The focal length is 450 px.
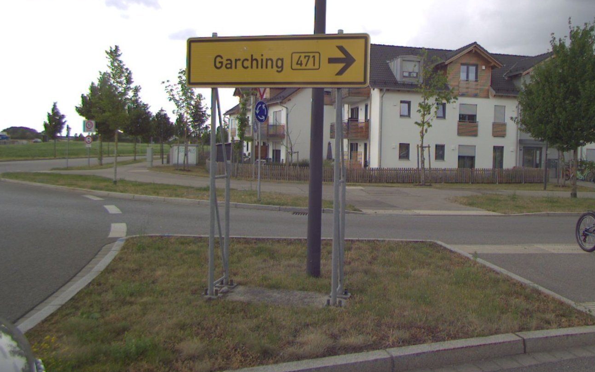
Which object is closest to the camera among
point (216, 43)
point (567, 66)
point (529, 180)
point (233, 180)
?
point (216, 43)

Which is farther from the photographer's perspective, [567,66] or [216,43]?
[567,66]

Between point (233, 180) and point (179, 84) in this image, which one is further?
point (233, 180)

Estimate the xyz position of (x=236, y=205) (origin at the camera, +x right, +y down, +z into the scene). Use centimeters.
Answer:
(-154, 47, 1180)

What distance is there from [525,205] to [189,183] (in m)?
12.8

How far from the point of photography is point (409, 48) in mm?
3807

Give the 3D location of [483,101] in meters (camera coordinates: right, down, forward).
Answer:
(13.68, -5.91, 32.03)

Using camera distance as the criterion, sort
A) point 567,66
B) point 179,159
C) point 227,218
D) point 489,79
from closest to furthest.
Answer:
point 227,218 → point 567,66 → point 489,79 → point 179,159

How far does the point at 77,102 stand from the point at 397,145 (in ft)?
80.6

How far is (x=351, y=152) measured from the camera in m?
37.7

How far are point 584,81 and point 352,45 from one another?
629 inches

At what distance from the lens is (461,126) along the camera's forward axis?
31.9 meters

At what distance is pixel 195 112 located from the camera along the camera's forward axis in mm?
41941

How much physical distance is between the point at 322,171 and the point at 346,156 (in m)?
6.86

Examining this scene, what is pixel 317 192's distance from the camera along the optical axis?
16.7 m

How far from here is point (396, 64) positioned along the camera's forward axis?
101ft

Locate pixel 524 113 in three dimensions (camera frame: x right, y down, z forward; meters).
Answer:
(9.30, -2.85, 17.77)

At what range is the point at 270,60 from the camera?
408cm

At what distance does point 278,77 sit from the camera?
13.3 feet

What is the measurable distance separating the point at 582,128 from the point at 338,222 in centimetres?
1253

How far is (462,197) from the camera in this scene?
15.2 meters

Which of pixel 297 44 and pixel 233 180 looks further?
pixel 233 180

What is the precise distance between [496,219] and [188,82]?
27.9ft
